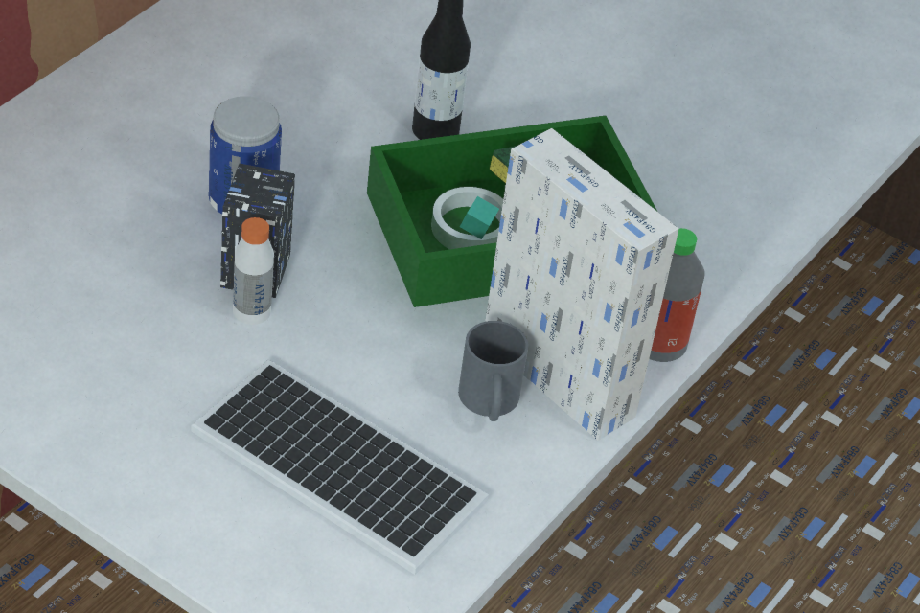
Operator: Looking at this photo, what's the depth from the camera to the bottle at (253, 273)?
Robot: The bottle at (253, 273) lies at roughly 2.44 meters from the camera.
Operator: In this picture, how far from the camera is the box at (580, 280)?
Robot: Measured from the camera, the box at (580, 280) is 2.32 meters away.
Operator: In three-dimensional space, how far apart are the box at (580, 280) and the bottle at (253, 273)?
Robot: The segment joining the box at (580, 280) and the bottle at (253, 273) has a length of 0.38 meters.
